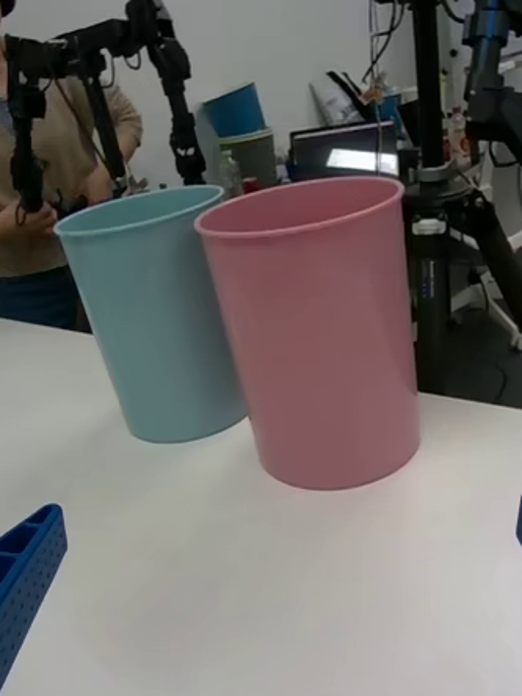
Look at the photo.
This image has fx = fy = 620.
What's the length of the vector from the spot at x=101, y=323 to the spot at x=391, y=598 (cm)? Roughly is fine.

35 cm

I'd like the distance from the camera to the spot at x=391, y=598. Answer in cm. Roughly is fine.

39 cm

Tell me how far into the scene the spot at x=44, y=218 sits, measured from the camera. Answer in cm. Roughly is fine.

130 cm

